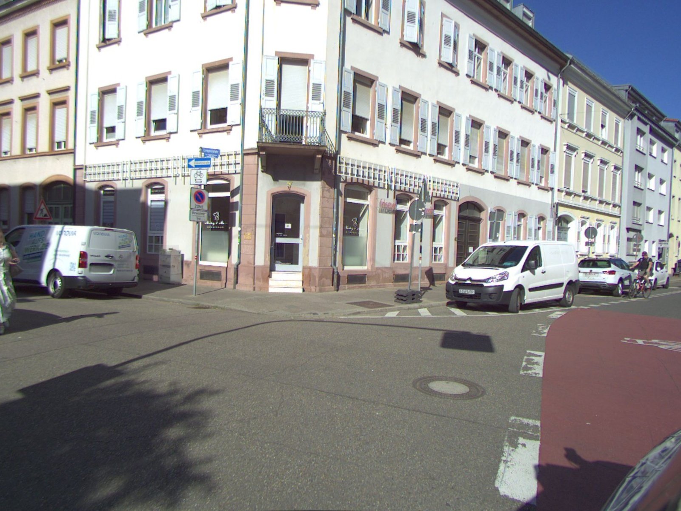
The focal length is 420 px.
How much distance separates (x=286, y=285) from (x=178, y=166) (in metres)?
5.78

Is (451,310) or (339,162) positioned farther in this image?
(339,162)

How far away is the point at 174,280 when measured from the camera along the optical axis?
14010mm

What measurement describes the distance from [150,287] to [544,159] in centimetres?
2143

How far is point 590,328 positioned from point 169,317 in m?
8.33

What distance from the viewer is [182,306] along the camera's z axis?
33.4 feet

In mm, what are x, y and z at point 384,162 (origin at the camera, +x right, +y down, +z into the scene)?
(1529, -3185, 15147)

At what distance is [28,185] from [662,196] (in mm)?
47273

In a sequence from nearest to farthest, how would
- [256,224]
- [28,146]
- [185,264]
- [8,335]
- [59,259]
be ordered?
[8,335] → [59,259] → [256,224] → [185,264] → [28,146]

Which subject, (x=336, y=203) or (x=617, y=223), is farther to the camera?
(x=617, y=223)

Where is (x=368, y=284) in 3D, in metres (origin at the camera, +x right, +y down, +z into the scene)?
(0.94, 0.98, 14.82)

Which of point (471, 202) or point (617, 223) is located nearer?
point (471, 202)

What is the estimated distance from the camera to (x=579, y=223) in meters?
27.2

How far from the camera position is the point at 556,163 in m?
24.5

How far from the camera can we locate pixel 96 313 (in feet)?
26.9

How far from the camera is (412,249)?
652 inches

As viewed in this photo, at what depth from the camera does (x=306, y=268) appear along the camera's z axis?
1322cm

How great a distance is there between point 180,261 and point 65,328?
24.7ft

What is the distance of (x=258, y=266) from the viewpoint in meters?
13.0

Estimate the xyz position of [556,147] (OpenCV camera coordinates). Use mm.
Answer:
(12197, -5849, 24659)

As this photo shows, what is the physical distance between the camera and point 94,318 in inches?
298

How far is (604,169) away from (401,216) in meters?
20.4

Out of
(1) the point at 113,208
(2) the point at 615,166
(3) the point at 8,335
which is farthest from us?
(2) the point at 615,166
